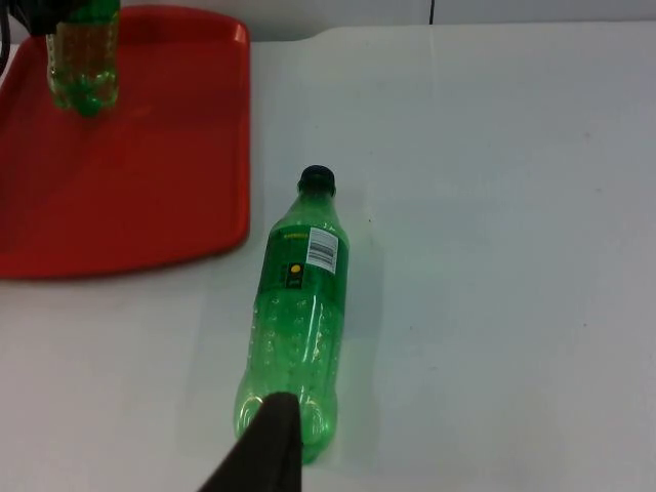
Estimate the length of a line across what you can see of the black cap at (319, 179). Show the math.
Actual size ≈ 2.8 cm
Edge pixels: (301, 177), (335, 181)
Size in pixels = sqrt((335 - 301)^2 + (181 - 177)^2) = 34 px
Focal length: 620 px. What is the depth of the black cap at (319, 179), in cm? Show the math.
Depth = focal length * actual size / size in pixels = 620 * 2.8 / 34 = 51.1 cm
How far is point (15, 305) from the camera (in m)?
0.488
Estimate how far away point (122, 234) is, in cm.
52.7
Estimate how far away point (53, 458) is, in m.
0.408
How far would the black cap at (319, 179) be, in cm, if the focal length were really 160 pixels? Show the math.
Depth = focal length * actual size / size in pixels = 160 * 2.8 / 34 = 13.2 cm
